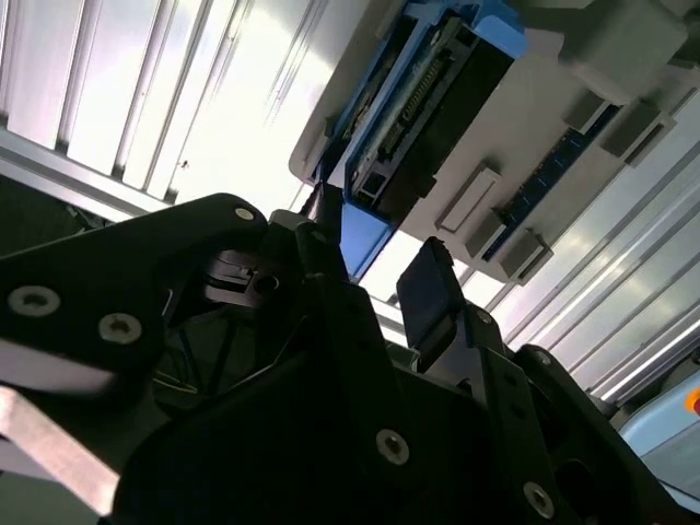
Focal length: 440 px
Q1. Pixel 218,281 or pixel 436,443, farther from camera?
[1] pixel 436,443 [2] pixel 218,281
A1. [2] pixel 218,281

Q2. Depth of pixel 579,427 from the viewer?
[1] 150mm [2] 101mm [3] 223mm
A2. [2] 101mm

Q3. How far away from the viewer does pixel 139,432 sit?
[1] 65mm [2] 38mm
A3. [1] 65mm

